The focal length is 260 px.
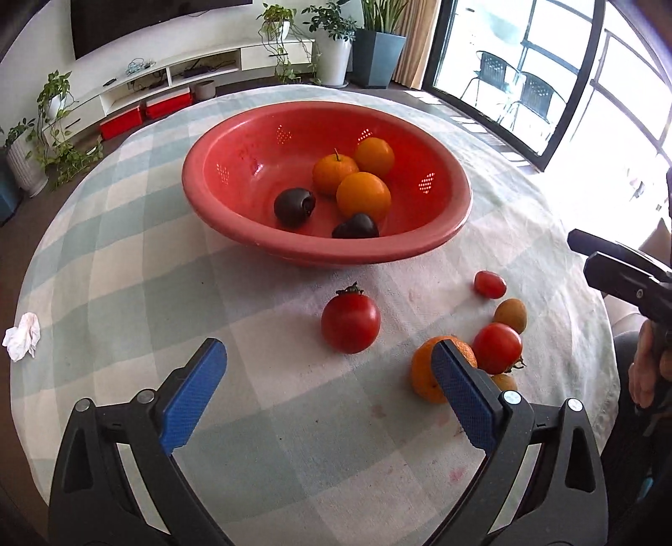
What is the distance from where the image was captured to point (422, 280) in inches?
6.81

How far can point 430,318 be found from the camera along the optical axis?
0.516 ft

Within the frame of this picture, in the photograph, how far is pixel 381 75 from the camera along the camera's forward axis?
171.1 centimetres

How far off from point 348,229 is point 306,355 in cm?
7.9

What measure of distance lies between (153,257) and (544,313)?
321mm

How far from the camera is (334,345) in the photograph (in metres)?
0.130

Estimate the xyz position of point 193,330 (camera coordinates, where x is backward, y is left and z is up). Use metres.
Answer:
(-0.137, 0.081, -0.037)

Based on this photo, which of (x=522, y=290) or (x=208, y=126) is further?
(x=208, y=126)

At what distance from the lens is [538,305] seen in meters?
0.169

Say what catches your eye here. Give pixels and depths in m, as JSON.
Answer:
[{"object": "large red tomato", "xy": [351, 321], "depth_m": 0.125}, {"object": "small oval tomato", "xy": [489, 284], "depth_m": 0.161}, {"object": "red perforated bowl", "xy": [235, 219], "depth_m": 0.110}, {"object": "round worktop", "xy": [126, 261], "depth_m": 0.156}]

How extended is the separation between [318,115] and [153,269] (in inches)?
7.68

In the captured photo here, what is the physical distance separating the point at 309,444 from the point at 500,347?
118 millimetres

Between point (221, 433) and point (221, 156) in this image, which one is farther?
point (221, 156)

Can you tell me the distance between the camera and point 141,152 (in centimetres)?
24.7

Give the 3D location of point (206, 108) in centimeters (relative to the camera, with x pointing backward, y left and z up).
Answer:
(-32.2, 19.5, 25.5)

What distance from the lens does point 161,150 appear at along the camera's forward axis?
248mm

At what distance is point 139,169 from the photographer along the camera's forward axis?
0.738ft

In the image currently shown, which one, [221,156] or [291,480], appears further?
[221,156]
